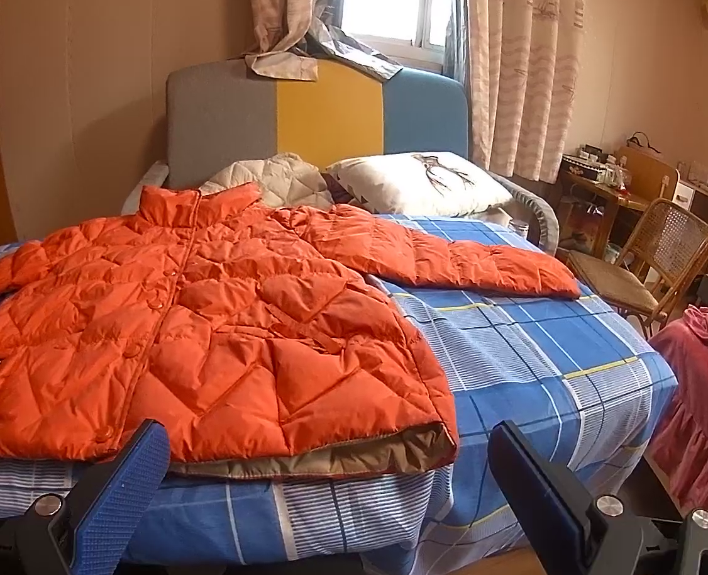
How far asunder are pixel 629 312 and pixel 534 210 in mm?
470

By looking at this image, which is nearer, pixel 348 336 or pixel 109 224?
pixel 348 336

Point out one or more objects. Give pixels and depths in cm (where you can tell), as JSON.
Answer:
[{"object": "blue plaid sheet", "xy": [520, 349], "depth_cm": 42.4}, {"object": "beige quilt", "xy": [268, 176], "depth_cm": 110.6}, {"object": "wicker chair", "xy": [652, 261]}, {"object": "orange quilted puffer jacket", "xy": [180, 336], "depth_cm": 33.4}, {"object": "white pillow", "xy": [419, 182], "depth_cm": 105.3}]

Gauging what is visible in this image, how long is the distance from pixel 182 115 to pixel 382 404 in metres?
1.24

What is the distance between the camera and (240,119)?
1.19m

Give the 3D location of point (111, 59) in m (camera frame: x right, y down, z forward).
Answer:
(-0.965, -0.966, 1.164)

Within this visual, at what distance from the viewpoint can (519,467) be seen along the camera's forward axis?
0.294 ft

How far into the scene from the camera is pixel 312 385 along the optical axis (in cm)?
27.8

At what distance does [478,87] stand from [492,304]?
4.175 ft

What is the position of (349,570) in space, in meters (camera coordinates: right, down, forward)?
(-0.001, 0.236, 0.264)

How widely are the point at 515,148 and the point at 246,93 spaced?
45.92 inches

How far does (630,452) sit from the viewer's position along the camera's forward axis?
0.44 metres

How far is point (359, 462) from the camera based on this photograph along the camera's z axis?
0.26m

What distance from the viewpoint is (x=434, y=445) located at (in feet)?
0.82

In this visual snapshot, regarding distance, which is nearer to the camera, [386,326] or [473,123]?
[386,326]

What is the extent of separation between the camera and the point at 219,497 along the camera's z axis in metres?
0.24

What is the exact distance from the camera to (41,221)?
4.485 ft

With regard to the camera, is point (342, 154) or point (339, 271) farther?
point (342, 154)
